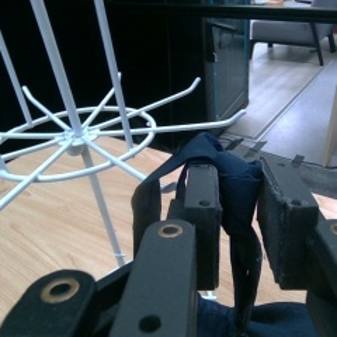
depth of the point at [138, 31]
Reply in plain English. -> Maybe 129.5 cm.
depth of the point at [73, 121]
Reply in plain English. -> Maybe 20.0 cm.
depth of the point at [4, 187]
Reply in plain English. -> Maybe 53.6 cm.
